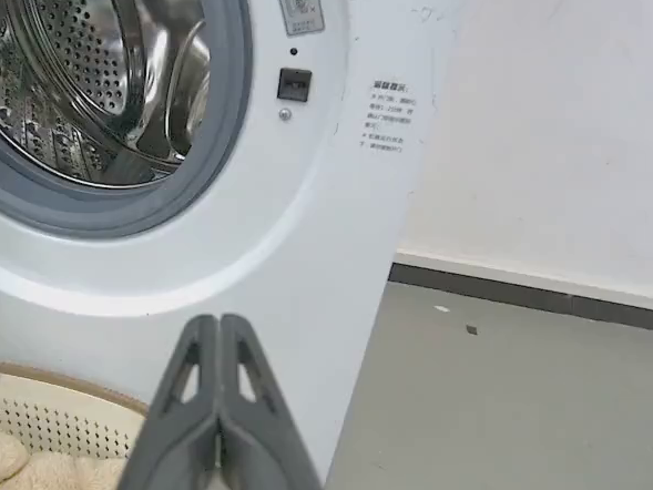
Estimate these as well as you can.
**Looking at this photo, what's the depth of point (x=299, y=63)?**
40.3 cm.

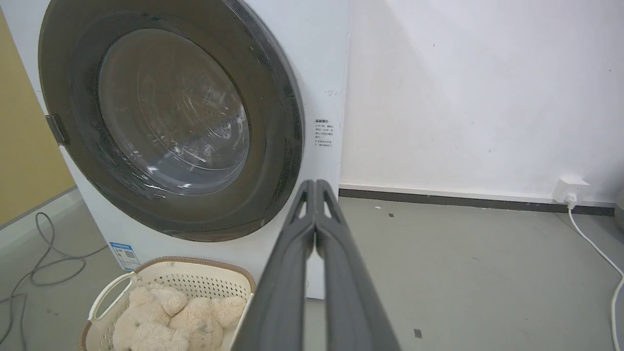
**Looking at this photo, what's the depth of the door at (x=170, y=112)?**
48.8 cm.

